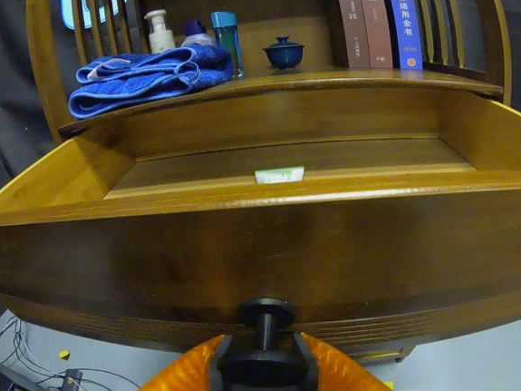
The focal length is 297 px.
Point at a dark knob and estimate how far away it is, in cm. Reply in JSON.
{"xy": [267, 319], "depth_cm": 13.1}
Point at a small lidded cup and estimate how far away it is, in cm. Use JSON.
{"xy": [284, 52], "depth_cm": 42.0}
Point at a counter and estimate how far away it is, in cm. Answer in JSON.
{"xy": [313, 83], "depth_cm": 24.9}
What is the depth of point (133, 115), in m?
0.289
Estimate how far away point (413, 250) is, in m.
0.115
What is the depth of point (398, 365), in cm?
65.7
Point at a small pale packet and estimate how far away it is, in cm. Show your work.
Location: (279, 174)
Edge pixels: (254, 177), (303, 173)
Size in pixels = sqrt((303 - 254)^2 + (177 - 173)^2) = 49 px
Real size: about 5.2 cm
Depth = focal length * real size / size in pixels = 297 * 5.2 / 49 = 31.5 cm
